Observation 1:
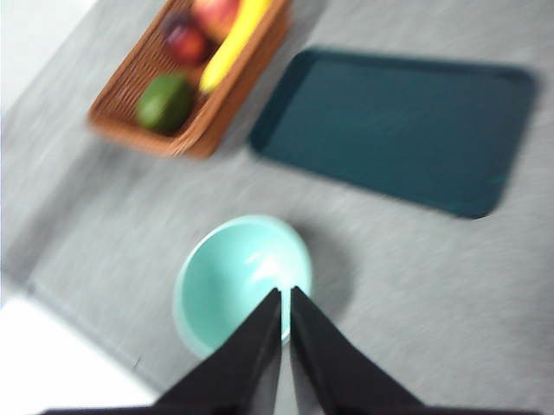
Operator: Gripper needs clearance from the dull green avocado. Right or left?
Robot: right
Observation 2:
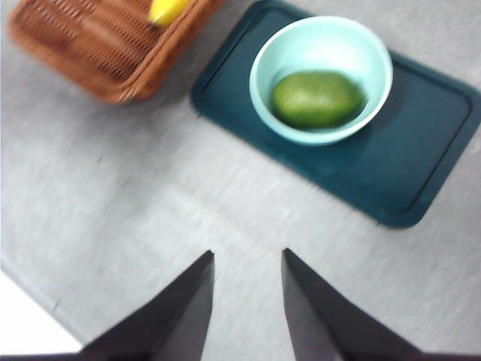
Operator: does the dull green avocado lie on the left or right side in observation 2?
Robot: right
